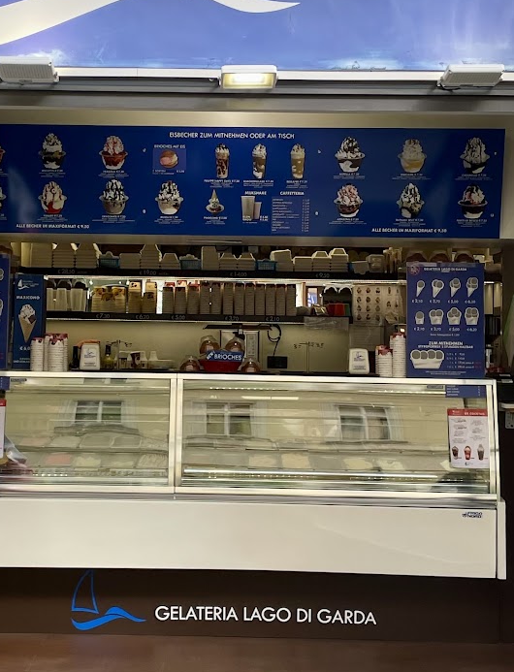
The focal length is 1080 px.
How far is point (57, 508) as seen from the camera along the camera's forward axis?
226 inches

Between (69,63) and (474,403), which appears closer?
(69,63)

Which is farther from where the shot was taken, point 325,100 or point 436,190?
point 436,190

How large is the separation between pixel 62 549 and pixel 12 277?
187 cm

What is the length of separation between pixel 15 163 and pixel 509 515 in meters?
3.51

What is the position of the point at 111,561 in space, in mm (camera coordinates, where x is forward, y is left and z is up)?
(5723, 782, -1213)

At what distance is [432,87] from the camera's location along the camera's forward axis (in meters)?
4.23

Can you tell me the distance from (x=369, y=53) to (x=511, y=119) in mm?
2375

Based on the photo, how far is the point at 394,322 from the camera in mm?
7485

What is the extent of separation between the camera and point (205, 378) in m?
5.95

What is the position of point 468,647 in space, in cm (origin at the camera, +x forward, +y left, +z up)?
(583, -115, -170)

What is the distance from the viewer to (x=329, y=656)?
18.2 ft

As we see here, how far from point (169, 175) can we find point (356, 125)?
115cm

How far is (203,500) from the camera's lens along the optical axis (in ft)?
18.9

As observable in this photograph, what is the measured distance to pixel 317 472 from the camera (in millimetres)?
5906

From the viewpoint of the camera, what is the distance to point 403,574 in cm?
580

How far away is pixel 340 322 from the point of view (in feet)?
25.1

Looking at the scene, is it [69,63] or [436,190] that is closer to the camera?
[69,63]

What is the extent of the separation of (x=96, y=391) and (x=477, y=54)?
9.30ft

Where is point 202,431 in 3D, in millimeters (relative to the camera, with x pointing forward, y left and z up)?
(5946, 303, -529)

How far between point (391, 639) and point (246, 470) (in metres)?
1.22
